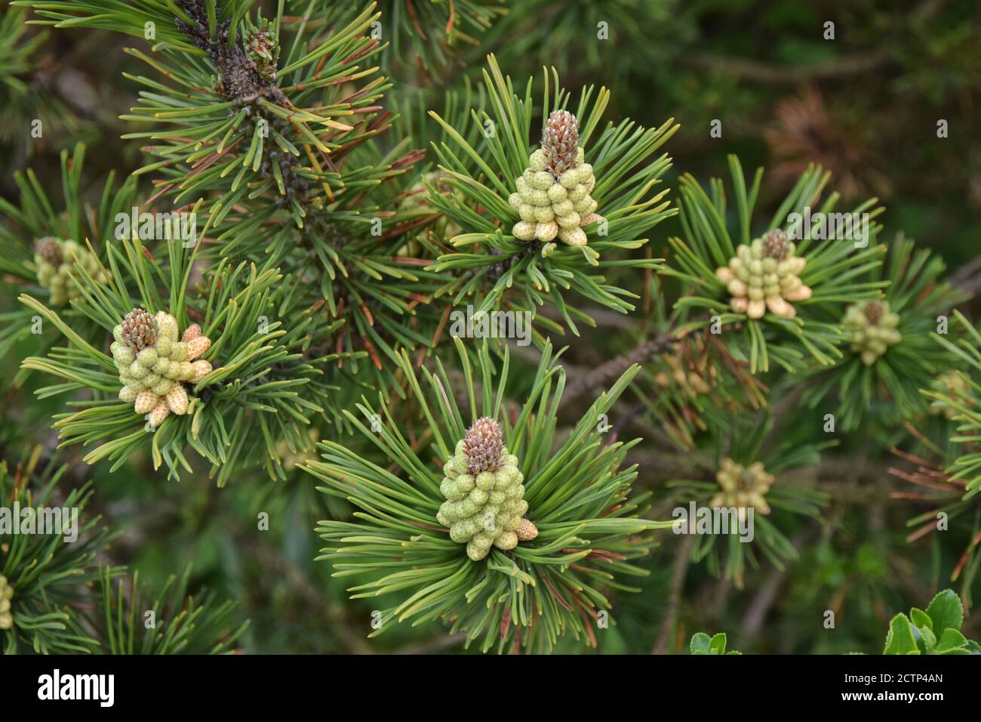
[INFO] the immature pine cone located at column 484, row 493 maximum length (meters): 0.03
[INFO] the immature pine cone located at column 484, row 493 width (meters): 0.02
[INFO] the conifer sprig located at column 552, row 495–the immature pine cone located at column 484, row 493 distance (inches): 1
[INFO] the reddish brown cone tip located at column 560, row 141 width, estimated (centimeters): 1
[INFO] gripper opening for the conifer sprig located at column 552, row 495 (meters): 0.10
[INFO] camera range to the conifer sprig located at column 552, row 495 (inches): 13
